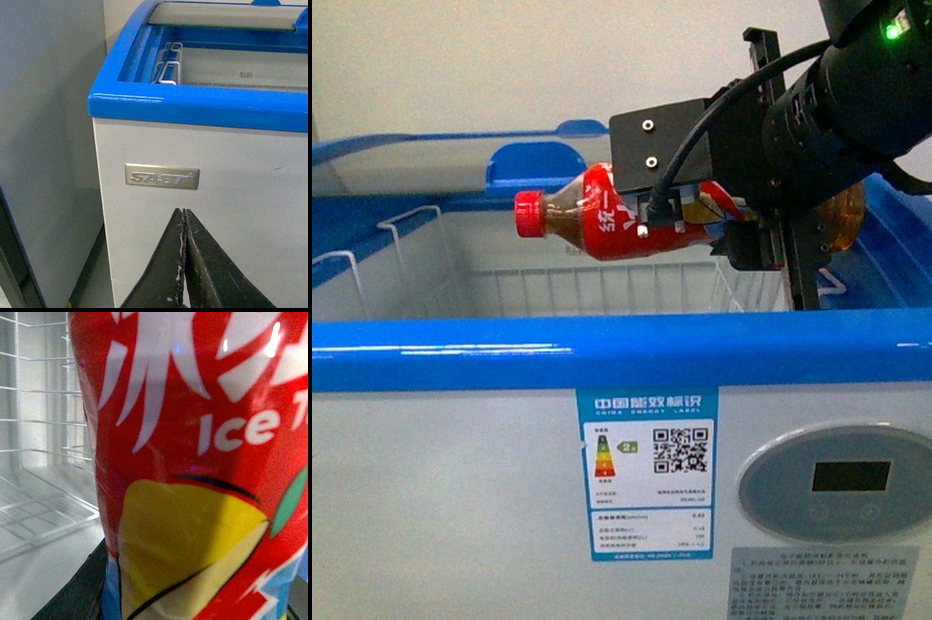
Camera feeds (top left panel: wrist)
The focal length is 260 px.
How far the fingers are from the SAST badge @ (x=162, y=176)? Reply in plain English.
Measured at the fingertips, my distance to the SAST badge @ (x=162, y=176) is 16.1 cm.

